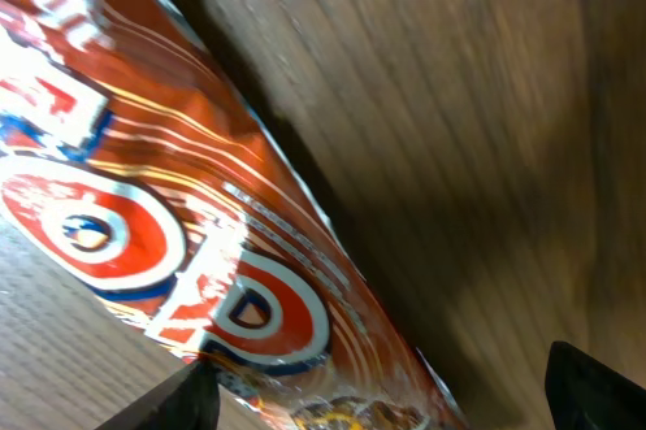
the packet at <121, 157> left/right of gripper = left
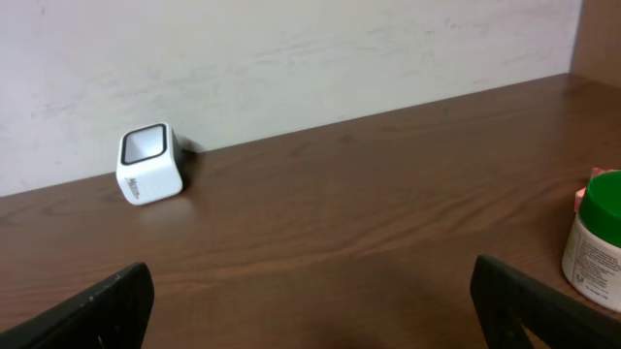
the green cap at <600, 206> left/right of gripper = right
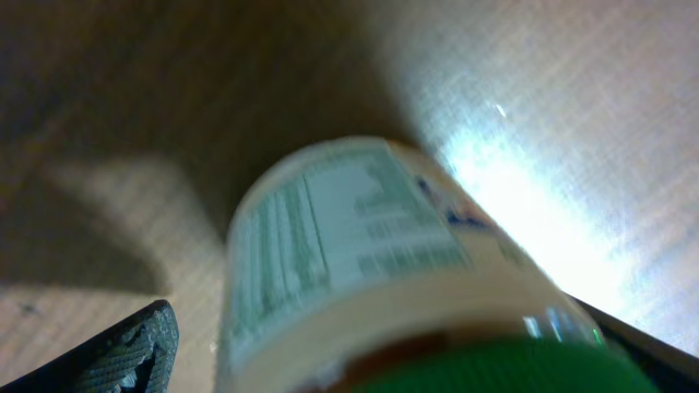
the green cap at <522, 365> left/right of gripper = right
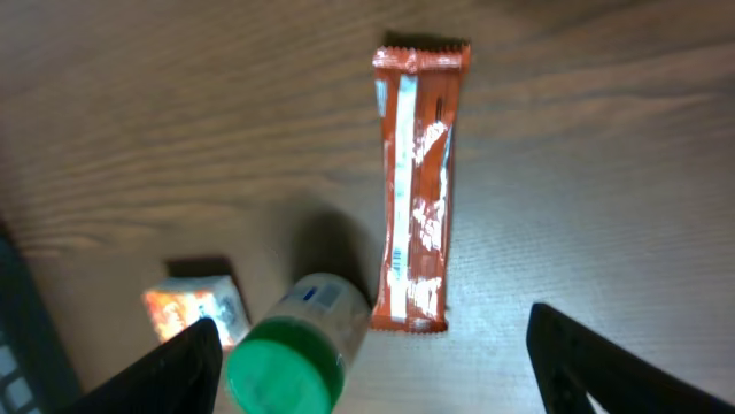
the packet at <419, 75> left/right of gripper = right
